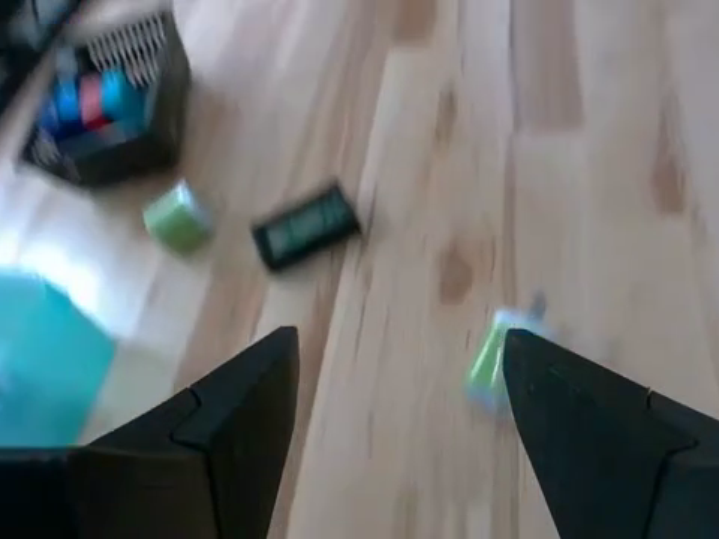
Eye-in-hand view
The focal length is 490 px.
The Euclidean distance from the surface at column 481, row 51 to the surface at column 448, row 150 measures 3.7 in.
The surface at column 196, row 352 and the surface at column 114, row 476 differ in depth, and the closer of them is the surface at column 114, row 476.
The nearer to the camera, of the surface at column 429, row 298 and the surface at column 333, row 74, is the surface at column 429, row 298.
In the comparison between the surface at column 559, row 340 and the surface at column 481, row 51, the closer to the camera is the surface at column 559, row 340.
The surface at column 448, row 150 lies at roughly 12.1 in from the camera.
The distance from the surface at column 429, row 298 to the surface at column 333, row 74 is 8.6 in.
